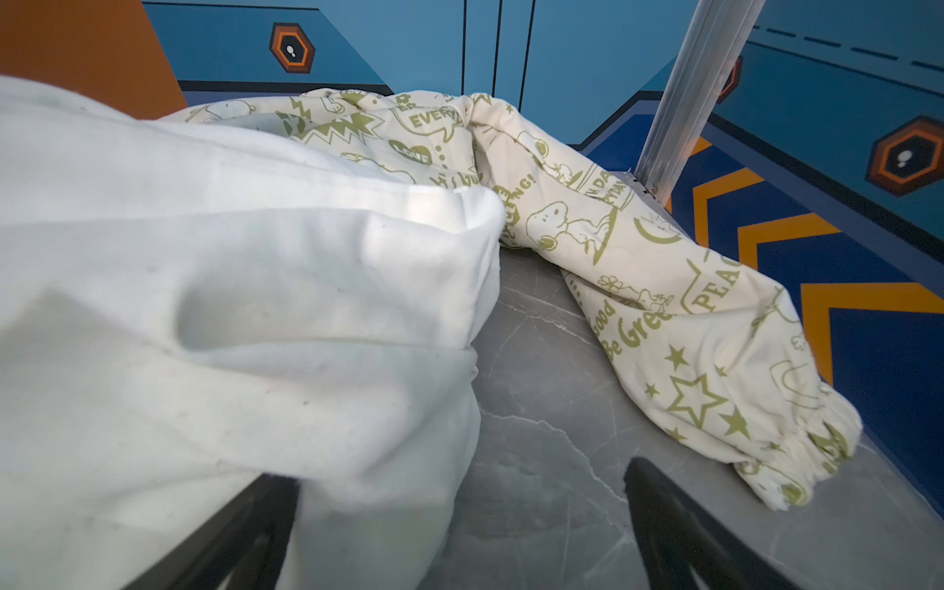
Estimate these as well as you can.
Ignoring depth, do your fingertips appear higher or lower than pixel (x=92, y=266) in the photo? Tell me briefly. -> In the photo, the fingertips appear lower than pixel (x=92, y=266).
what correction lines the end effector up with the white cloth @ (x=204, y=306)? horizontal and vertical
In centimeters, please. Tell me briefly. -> 5.0 centimeters left and 5.4 centimeters up should do it.
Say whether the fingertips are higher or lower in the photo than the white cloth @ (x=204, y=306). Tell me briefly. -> The fingertips are lower in the photo.
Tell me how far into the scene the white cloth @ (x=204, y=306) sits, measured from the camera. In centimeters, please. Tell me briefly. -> I'd estimate 6.6 centimeters.
